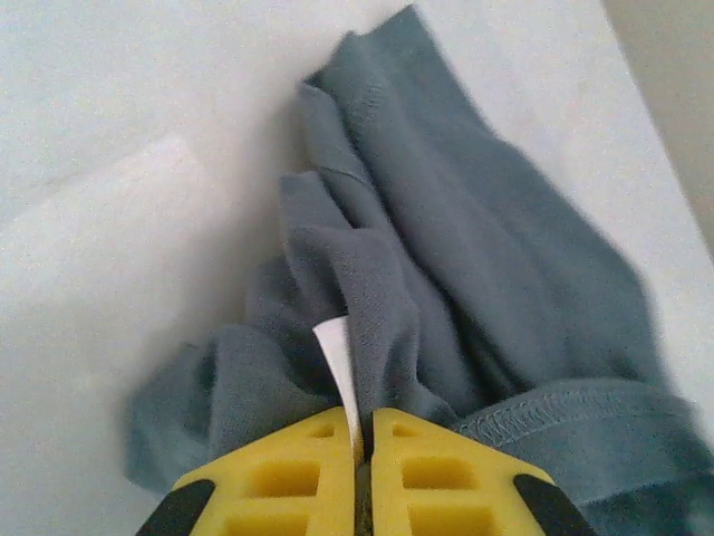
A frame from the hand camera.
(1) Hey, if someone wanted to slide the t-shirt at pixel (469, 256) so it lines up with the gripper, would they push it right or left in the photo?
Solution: Left
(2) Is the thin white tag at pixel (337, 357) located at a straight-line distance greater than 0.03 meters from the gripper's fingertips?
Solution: No
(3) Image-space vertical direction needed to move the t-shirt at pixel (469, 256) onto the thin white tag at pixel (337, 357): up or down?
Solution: Down
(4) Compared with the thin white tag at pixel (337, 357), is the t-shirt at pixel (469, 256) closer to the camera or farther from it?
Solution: Farther
